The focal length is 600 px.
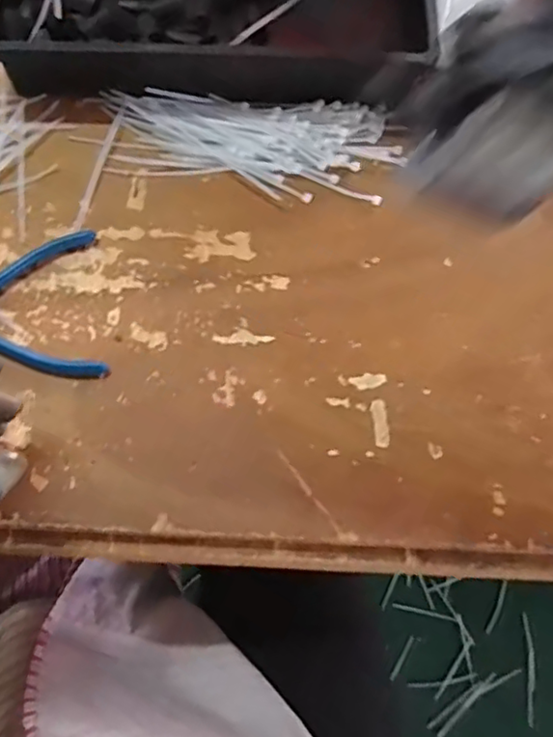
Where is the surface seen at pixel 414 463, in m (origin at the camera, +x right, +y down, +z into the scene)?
(0.088, 0.061, 0.422)

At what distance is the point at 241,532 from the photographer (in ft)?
1.302

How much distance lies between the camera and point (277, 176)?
49.1cm

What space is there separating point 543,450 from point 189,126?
36.4 centimetres

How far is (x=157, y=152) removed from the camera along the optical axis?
1.600 ft

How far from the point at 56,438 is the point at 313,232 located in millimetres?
250

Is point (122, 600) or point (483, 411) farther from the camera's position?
point (122, 600)

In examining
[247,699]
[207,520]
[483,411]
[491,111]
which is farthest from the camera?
[247,699]

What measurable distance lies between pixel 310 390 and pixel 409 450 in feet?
0.250

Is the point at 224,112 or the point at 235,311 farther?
the point at 224,112

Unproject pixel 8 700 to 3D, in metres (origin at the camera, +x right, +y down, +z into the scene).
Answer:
(-0.197, 0.242, 0.432)

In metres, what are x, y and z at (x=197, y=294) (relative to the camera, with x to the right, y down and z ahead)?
(-0.062, -0.057, 0.452)

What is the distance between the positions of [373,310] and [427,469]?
11.9 cm

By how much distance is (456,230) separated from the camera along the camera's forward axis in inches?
19.06

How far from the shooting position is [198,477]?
0.405m

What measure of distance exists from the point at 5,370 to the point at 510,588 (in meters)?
0.966

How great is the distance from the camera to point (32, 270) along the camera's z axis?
442 mm

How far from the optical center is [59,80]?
48.6 centimetres

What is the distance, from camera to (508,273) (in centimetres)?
47.1

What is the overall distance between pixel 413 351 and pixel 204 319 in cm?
15.2

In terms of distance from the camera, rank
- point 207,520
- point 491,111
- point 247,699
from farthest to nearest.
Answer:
point 247,699 > point 207,520 > point 491,111

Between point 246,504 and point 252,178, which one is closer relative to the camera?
point 246,504

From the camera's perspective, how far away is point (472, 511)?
1.363 ft
